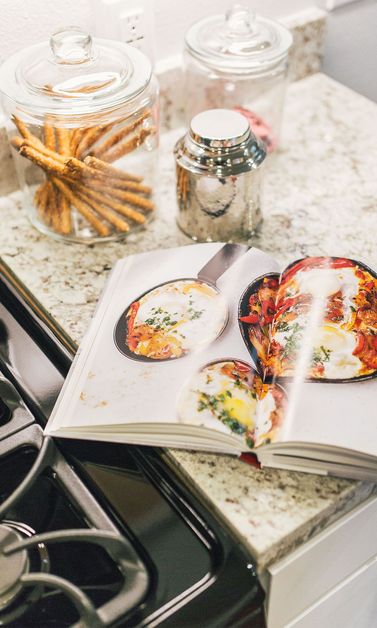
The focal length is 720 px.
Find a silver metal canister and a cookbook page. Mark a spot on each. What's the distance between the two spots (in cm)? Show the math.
Silver metal canister: pixel (219, 177), depth ≈ 81.9 cm
Cookbook page: pixel (172, 347), depth ≈ 71.6 cm
Gap across the image ≈ 19.6 cm
Depth gap = 81.9 − 71.6 = 10.3 cm
Total distance = √(gap across the image² + depth gap²) = √(19.6² + 10.3²) = 22.1 cm
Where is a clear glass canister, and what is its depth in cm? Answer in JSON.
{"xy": [238, 68], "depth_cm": 92.1}
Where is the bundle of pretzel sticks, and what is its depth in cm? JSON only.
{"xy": [86, 175], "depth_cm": 83.8}
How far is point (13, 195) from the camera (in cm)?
100.2
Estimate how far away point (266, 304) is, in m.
0.765
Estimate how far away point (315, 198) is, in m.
0.978
